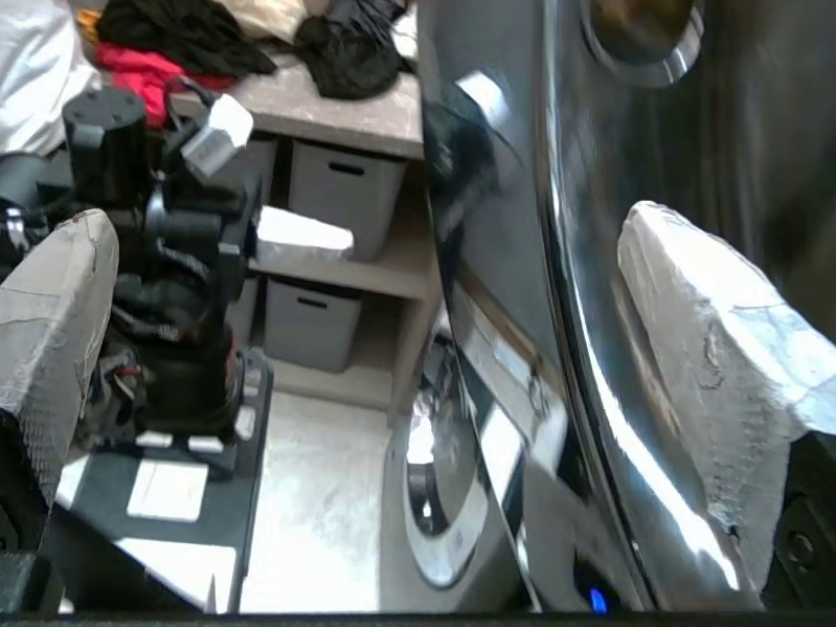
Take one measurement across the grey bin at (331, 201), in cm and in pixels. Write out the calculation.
Actual size ≈ 22.8 cm
Edge pixels: (289, 194), (393, 212)
Apparent size = √((393 - 289)² + (212 - 194)²) = 106 px
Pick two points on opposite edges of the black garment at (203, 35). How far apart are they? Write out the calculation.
Actual size ≈ 33.1 cm
Edge pixels: (109, 1), (272, 61)
Apparent size = √((272 - 109)² + (61 - 1)²) = 174 px
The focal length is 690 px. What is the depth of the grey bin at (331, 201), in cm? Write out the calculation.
Depth = focal length × actual size / apparent size = 690 × 22.8 / 106 = 148.4 cm
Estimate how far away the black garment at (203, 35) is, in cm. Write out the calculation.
Depth = focal length × actual size / apparent size = 690 × 33.1 / 174 = 131.3 cm
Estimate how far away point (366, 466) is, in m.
1.769
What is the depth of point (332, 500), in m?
1.694
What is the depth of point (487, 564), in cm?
90.0
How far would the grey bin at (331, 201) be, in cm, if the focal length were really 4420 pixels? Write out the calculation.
Depth = focal length × actual size / apparent size = 4420 × 22.8 / 106 = 950.7 cm
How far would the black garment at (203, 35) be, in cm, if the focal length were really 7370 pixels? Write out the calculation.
Depth = focal length × actual size / apparent size = 7370 × 33.1 / 174 = 1402.0 cm
